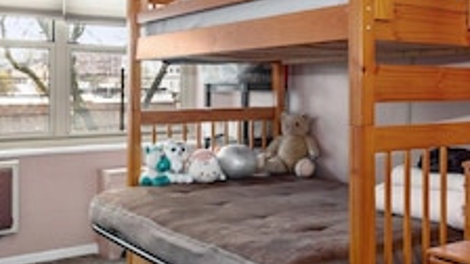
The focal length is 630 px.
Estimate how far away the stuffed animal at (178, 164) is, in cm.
363.5
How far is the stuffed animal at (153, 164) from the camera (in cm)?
358.8
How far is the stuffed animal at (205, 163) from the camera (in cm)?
363.3
